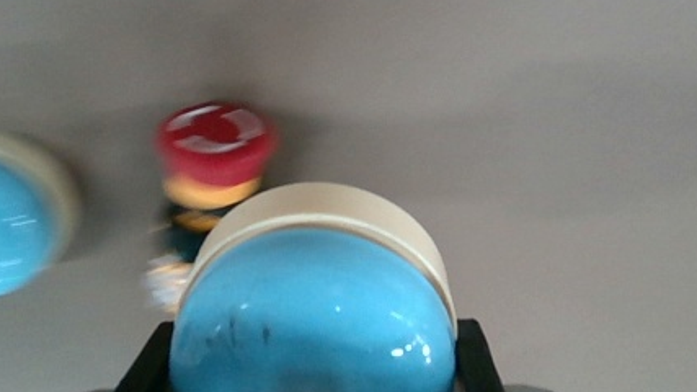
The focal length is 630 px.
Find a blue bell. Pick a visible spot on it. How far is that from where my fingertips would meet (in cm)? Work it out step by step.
Where the fingertips would meet: at (317, 345), depth ≈ 16.4 cm
Blue bell: at (314, 350), depth ≈ 11.4 cm
Forward = object depth - fingertip depth = 11.4 - 16.4 = -5.0 cm
Right of the fingertips ≈ 0.3 cm
Down from the fingertips ≈ -1.7 cm
Total distance = √(forward² + right² + down²) = √((-5.0)² + 0.3² + (-1.7)²) = 5.3 cm
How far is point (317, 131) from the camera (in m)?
0.239
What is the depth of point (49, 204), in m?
0.241
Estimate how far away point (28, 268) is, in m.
0.234
